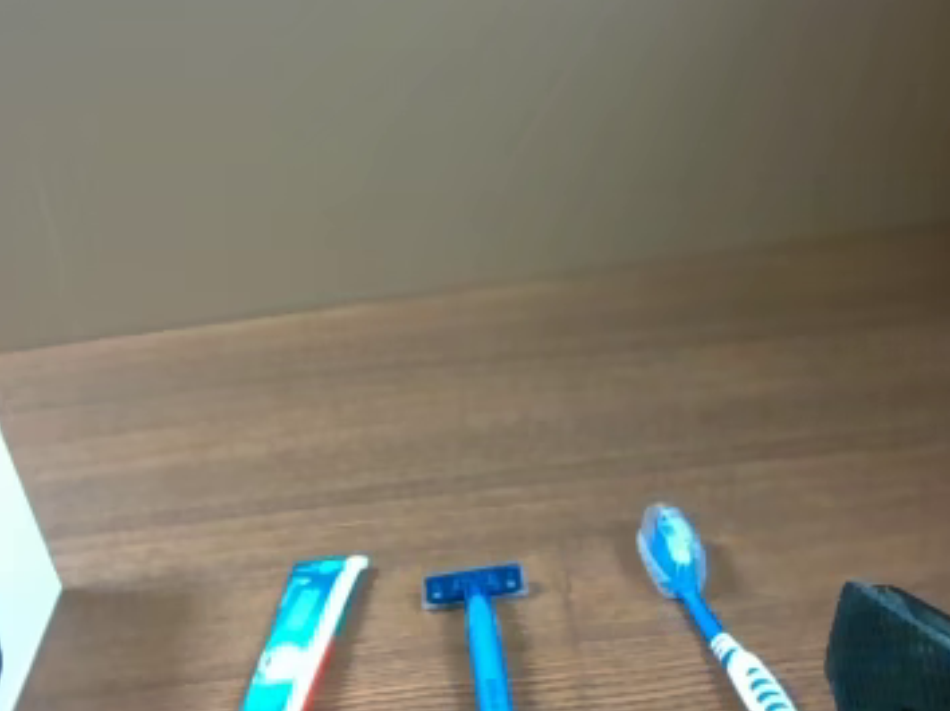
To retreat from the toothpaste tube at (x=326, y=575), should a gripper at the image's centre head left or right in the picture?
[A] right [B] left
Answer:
A
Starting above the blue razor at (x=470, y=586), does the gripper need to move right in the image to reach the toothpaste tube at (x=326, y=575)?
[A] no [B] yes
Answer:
A
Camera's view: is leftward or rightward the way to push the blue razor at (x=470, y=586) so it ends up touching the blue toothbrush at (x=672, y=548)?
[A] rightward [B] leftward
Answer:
A
